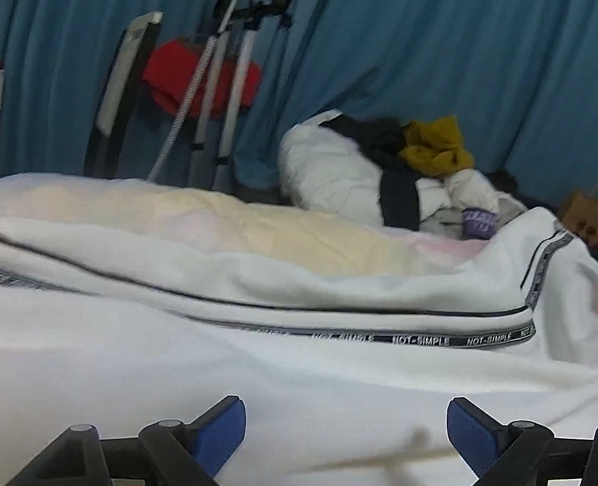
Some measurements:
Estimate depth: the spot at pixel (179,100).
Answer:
1.28 m
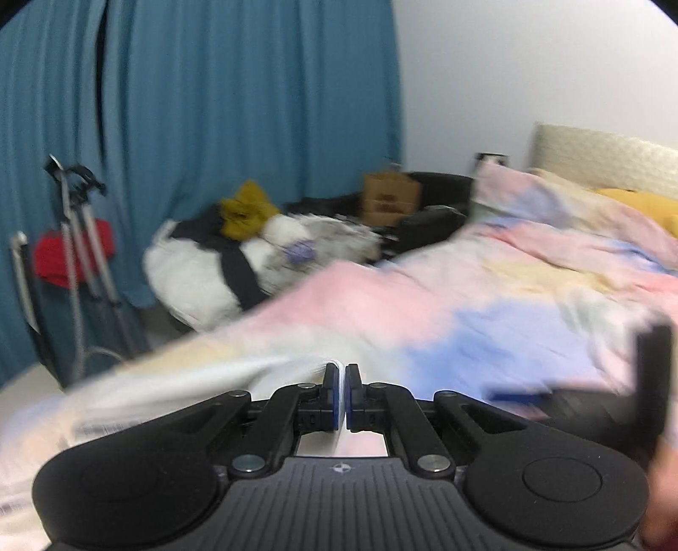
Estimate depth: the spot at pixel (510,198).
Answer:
1.06 m
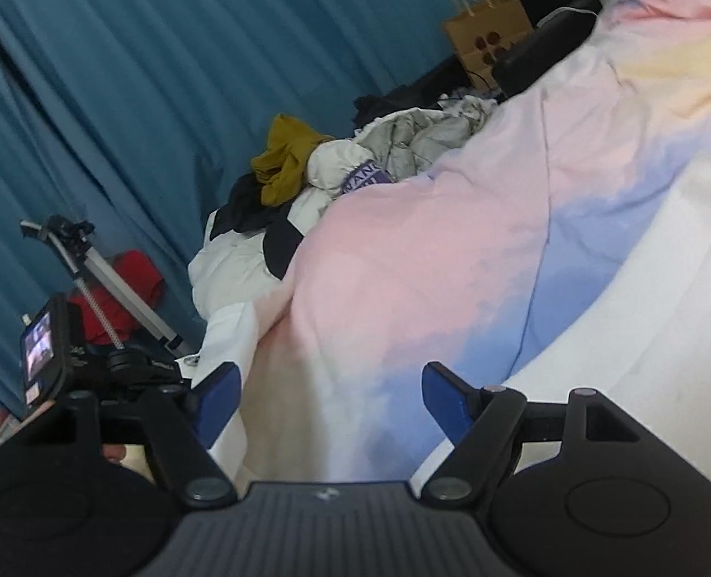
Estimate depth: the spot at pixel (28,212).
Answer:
1.19 m
